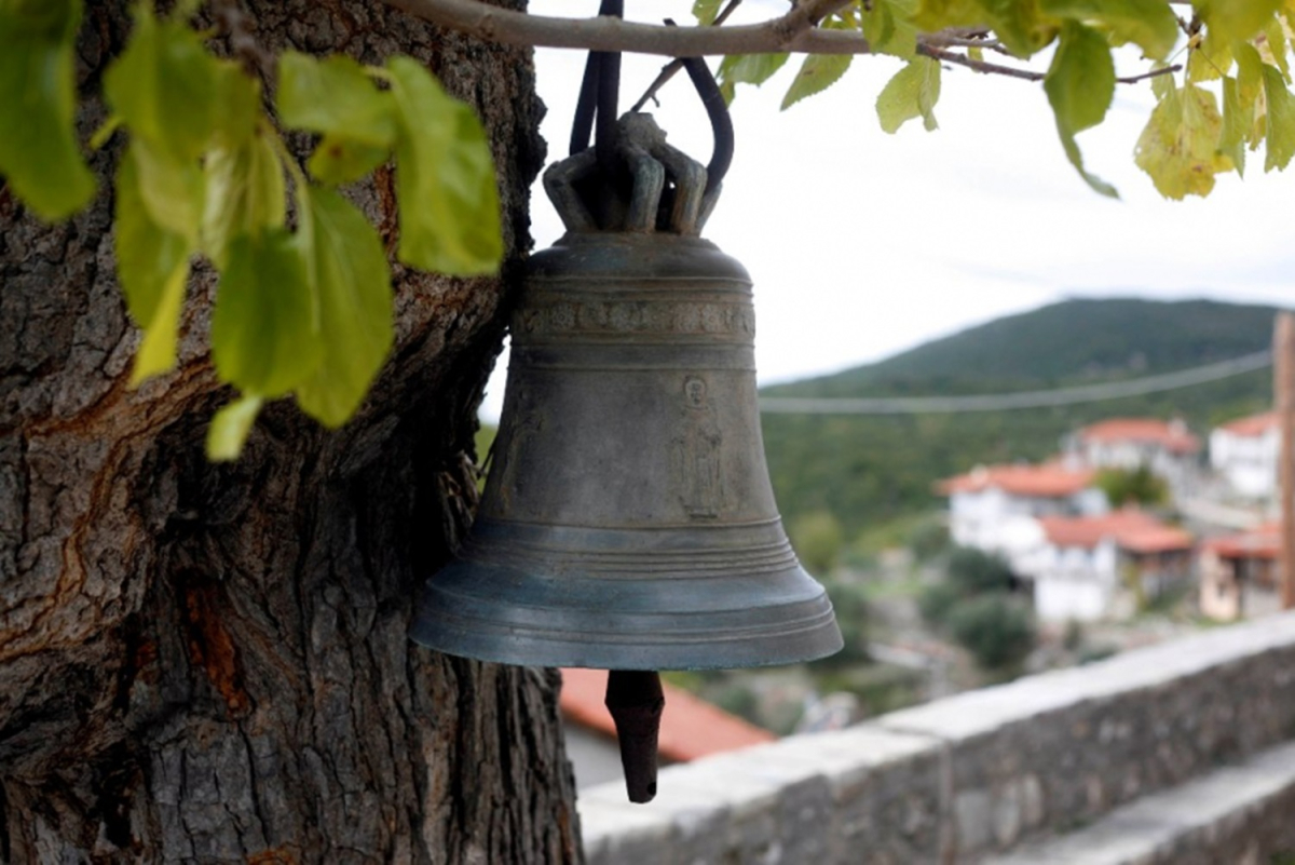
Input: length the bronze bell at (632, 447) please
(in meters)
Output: 0.51 meters
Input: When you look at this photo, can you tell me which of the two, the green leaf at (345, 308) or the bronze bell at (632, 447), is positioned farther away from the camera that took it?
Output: The bronze bell
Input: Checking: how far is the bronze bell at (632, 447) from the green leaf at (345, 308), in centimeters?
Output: 37 centimeters
